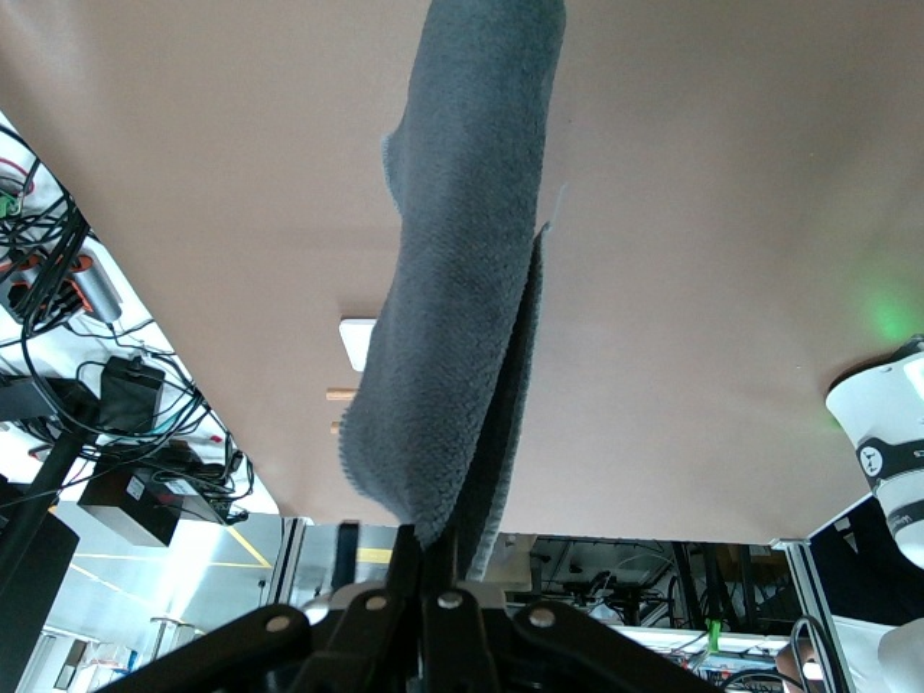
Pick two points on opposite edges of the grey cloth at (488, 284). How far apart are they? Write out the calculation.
Actual span ≈ 5.0 cm
Edge pixels: (396, 271), (539, 292)
Span in the image = √((539 − 396)² + (292 − 271)²) = 145 px
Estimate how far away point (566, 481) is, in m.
1.05
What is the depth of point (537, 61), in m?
0.19
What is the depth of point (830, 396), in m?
0.76
